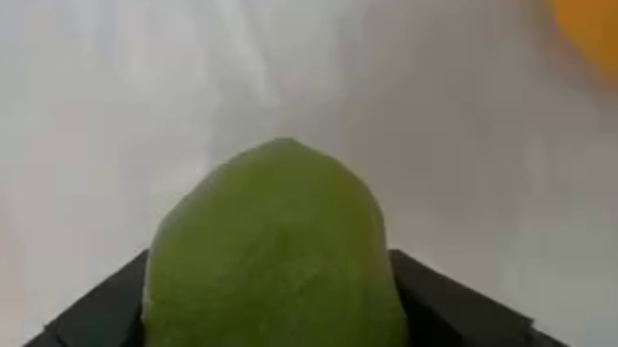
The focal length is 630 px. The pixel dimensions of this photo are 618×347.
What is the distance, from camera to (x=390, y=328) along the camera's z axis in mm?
84

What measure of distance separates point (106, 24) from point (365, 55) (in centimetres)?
6.5

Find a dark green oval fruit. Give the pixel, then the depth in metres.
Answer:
(270,332), 0.078 metres

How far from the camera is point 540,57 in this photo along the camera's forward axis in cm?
14.5

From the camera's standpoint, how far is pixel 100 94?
0.158 m

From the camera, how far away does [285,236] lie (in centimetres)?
8.3

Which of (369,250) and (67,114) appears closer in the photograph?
(369,250)

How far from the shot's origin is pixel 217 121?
15.6 centimetres

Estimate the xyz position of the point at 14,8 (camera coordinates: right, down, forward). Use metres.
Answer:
(-0.077, -0.043, 0.156)

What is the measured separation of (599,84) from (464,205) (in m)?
0.038

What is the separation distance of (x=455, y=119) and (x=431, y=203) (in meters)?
0.020

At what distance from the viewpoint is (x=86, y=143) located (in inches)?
6.33

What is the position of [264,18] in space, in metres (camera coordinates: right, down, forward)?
(-0.011, -0.037, 0.150)

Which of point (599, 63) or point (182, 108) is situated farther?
point (182, 108)

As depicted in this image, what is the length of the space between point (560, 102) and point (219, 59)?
0.253 feet

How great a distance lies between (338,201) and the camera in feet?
0.298

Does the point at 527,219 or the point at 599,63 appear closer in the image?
the point at 599,63

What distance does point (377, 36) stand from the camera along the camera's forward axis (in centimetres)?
14.8
